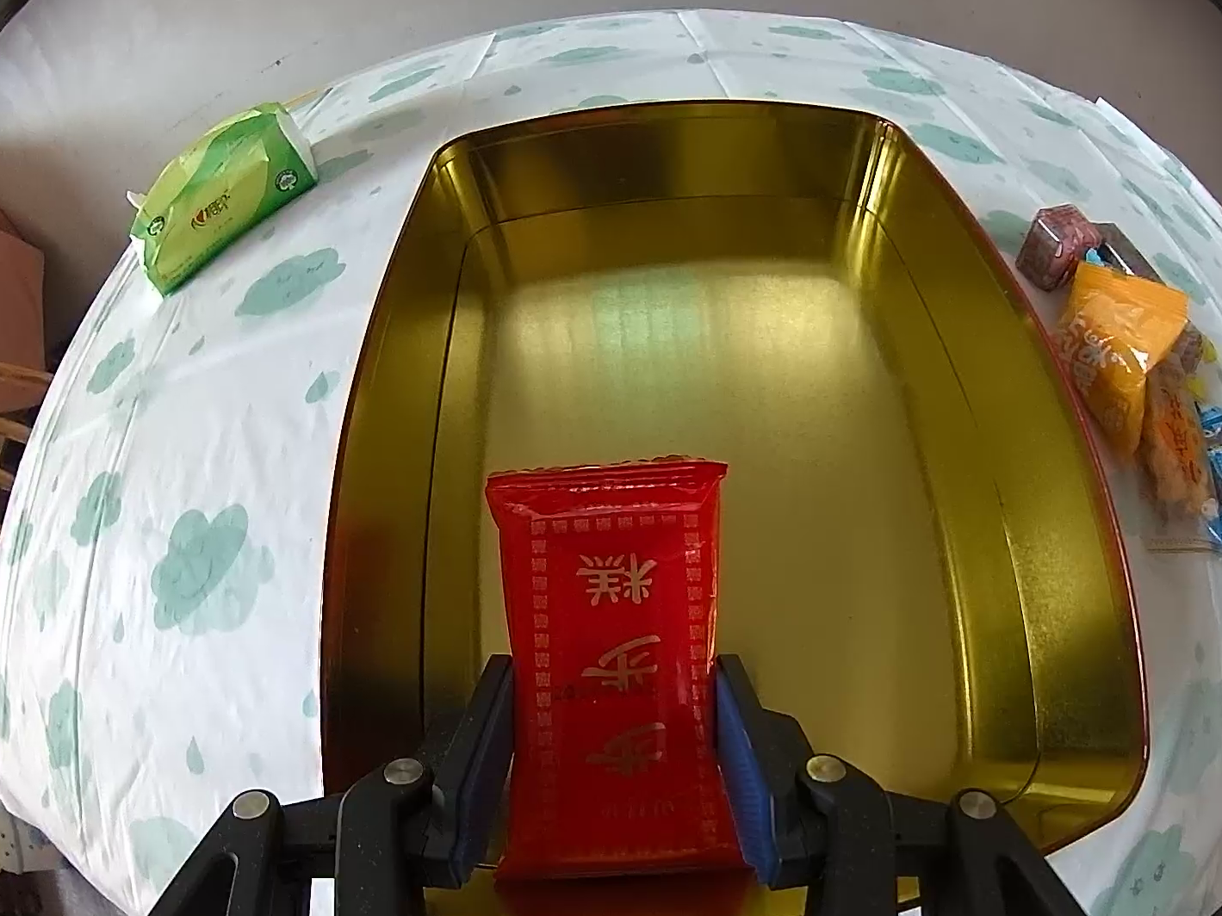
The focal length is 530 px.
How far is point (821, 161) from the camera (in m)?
0.15
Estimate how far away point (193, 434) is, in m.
0.18
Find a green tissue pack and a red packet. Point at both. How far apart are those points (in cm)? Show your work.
Green tissue pack: pixel (253, 162), depth ≈ 20.3 cm
Red packet: pixel (607, 553), depth ≈ 10.7 cm
Difference across the image ≈ 31.5 cm
Depth difference = 20.3 - 10.7 = 9.6 cm
Total distance = √(difference across the image² + depth difference²) = √(31.5² + 9.6²) = 32.9 cm
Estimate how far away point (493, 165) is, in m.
0.16
